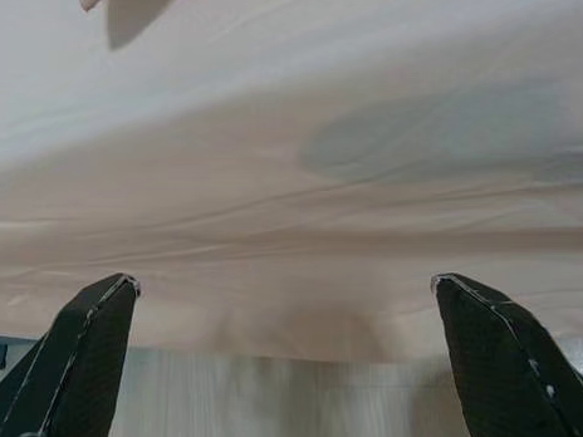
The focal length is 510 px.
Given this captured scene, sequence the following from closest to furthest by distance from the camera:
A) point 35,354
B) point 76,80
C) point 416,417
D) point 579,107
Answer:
point 35,354, point 579,107, point 76,80, point 416,417

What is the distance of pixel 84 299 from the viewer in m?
0.091

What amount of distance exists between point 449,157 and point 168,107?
0.088 metres

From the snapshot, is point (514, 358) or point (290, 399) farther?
point (290, 399)

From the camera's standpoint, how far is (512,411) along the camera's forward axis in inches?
3.24

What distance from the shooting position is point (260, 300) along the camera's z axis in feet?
0.924

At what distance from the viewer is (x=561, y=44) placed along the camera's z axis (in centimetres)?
12.6

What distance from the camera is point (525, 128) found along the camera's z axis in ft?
0.473

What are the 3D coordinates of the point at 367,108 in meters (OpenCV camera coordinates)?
(0.022, -0.032, 0.148)

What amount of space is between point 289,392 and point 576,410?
53.2cm

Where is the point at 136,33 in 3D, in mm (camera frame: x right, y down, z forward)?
(-52, -63, 168)

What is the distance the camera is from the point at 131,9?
0.171 m

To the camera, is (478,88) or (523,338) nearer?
(523,338)

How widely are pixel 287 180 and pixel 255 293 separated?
0.123 metres

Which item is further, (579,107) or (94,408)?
(579,107)

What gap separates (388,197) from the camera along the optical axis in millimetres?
172

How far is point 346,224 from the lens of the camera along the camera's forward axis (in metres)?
0.187

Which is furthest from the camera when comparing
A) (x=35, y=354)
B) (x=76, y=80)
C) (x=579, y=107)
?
(x=76, y=80)

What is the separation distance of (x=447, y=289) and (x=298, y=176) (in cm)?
6.9

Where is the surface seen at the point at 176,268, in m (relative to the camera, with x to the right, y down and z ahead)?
(-0.057, 0.024, 0.249)

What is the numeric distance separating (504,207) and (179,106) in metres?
0.113

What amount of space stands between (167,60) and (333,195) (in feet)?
0.226

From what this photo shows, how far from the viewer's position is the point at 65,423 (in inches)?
2.75
